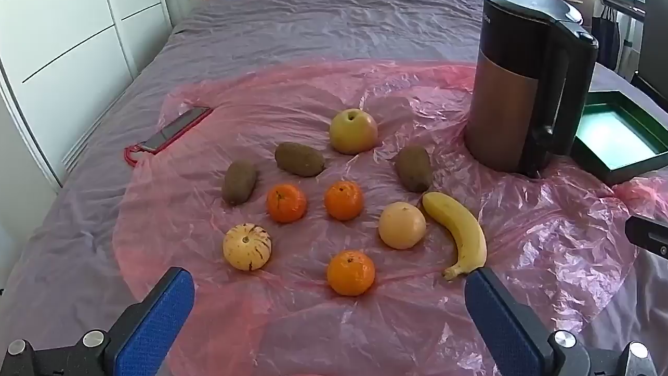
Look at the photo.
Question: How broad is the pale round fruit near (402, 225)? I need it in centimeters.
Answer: Somewhere near 5.2 cm.

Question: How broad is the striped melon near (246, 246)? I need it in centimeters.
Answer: Somewhere near 5.3 cm.

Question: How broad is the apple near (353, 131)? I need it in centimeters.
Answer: Somewhere near 7.0 cm.

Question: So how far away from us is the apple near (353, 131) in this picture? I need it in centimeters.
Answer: About 44.2 cm.

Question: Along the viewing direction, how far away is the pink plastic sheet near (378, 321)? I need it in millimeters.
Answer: The pink plastic sheet near (378, 321) sits about 258 mm away.

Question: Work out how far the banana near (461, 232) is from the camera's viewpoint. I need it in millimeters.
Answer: Somewhere near 312 mm.

